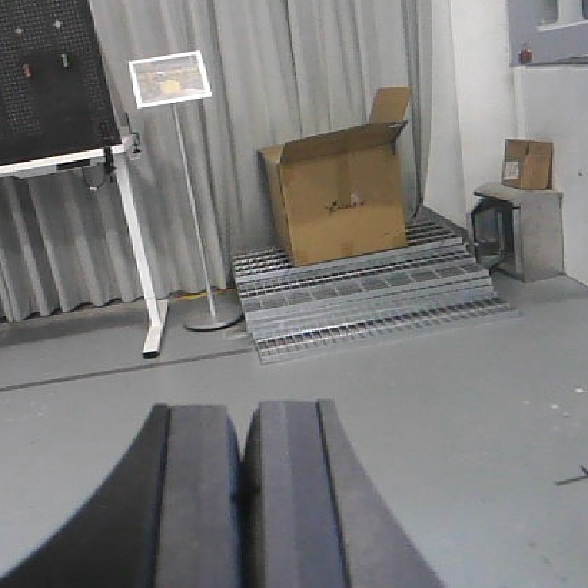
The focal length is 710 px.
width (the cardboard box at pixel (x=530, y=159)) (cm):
20
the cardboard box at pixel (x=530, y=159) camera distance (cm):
287
